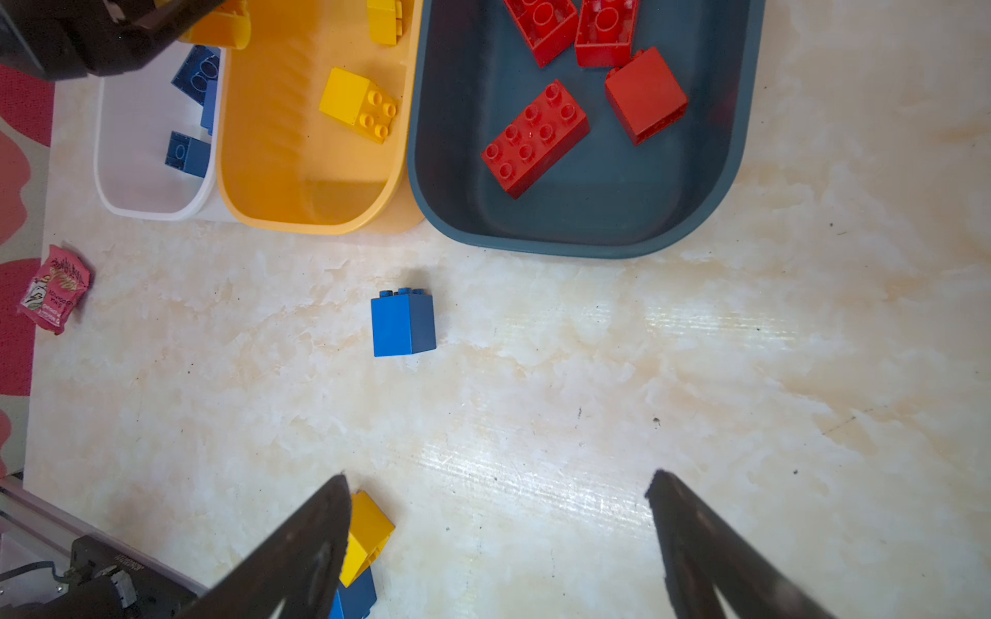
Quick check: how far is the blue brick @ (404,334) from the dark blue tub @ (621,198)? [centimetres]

16.2 cm

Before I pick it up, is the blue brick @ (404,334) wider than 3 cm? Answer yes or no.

yes

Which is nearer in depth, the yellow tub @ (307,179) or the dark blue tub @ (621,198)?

the dark blue tub

